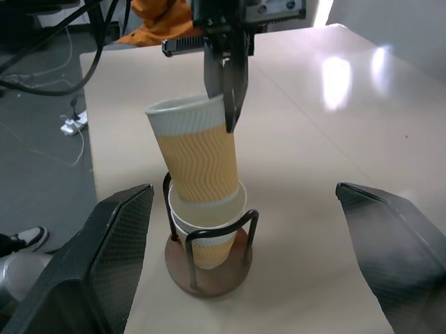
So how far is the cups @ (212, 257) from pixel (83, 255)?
~24.3 cm
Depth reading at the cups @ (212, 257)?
~29.0 cm
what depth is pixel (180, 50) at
~22.2 cm
